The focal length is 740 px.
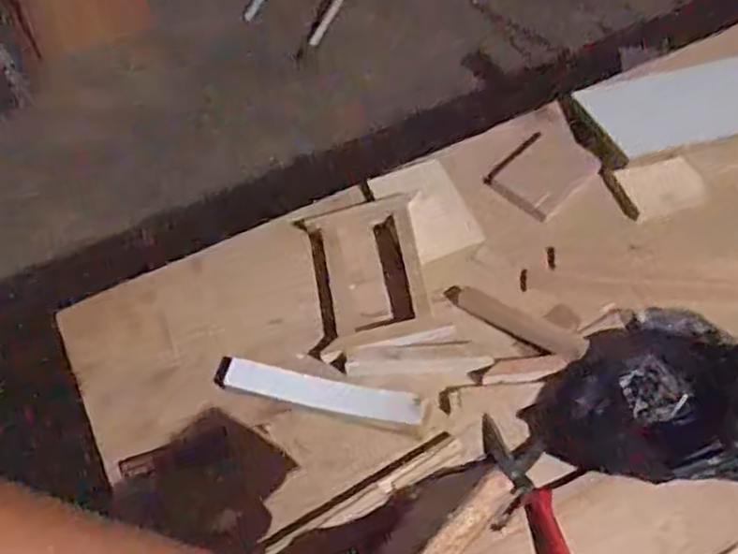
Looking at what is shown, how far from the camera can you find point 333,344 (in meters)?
0.76

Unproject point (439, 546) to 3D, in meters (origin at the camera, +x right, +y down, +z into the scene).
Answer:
(0.037, 0.141, 0.388)

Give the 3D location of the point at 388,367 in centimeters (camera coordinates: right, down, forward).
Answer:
(1.9, 9.1, 74.9)

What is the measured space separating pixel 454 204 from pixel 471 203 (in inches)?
0.89

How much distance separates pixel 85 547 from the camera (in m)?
0.39

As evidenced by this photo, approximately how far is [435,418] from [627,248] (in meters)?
0.29

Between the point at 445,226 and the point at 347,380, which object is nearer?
the point at 347,380

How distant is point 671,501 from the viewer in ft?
2.14

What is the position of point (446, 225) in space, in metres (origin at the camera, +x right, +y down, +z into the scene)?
(0.087, -0.057, 0.832)

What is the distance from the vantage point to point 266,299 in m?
0.80

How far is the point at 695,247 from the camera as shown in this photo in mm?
800

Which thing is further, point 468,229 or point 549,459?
point 468,229

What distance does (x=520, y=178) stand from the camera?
86.3 centimetres

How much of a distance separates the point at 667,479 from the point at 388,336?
291mm

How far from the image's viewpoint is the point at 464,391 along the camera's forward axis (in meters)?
0.74

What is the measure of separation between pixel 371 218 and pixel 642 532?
16.43 inches

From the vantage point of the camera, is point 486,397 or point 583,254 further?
point 583,254

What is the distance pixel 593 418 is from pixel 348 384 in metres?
0.24

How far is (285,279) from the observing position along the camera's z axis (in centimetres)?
81.6

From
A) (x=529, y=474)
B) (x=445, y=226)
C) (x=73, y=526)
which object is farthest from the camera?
(x=445, y=226)

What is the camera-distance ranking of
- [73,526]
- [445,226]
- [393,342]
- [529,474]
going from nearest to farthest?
[73,526] < [529,474] < [393,342] < [445,226]

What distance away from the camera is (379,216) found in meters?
0.84

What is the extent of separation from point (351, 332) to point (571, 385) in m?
0.23
